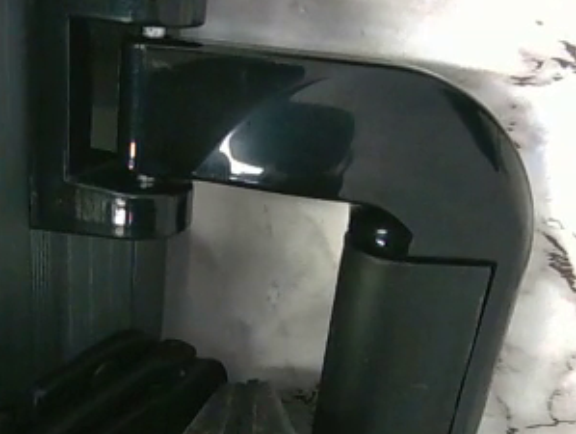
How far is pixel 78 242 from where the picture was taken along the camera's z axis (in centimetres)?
11.4

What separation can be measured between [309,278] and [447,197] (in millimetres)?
41

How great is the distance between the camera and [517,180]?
10.9 cm

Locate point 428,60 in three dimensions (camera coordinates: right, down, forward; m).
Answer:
(0.022, -0.024, 0.121)

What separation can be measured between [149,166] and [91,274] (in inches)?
1.09

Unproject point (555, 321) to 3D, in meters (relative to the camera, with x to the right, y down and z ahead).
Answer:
(0.043, 0.017, 0.121)

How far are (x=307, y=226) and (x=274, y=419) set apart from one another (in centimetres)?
3.6

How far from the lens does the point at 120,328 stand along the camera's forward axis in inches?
5.11

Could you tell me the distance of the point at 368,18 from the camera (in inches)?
4.85

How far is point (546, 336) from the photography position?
0.12 m

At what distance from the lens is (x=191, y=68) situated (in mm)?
97

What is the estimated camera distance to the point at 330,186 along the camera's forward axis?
10.2 centimetres

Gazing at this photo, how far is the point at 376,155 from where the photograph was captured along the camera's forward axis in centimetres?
10.2

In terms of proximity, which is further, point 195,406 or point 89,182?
point 195,406

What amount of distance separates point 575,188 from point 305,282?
0.05m

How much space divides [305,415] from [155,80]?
78 mm

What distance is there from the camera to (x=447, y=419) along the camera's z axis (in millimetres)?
116

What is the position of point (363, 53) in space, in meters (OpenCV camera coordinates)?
(0.012, -0.026, 0.125)

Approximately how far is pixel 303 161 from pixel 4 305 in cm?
4.5

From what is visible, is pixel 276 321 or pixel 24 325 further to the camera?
pixel 276 321
